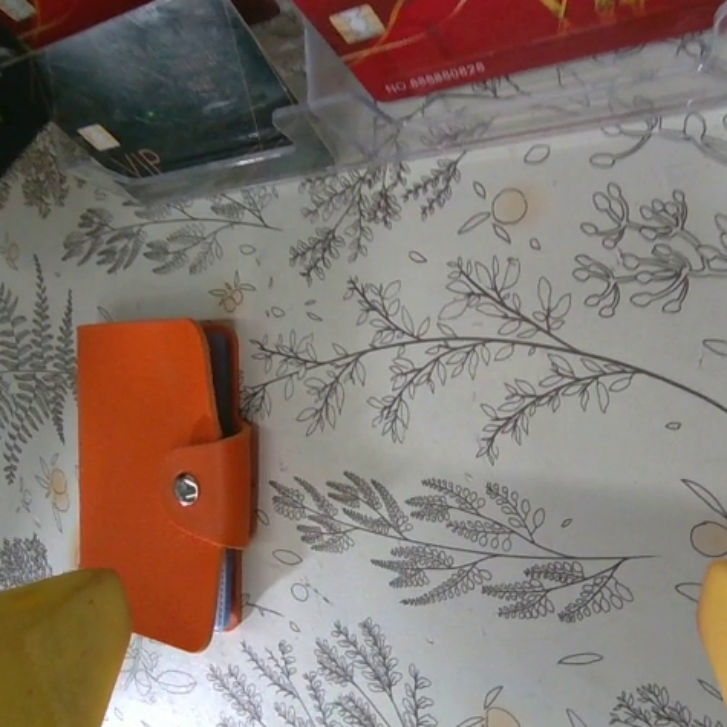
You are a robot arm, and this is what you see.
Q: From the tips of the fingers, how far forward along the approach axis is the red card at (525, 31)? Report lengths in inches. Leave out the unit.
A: 3.1
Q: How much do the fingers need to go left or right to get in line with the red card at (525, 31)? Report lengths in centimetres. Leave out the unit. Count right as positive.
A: +2.5
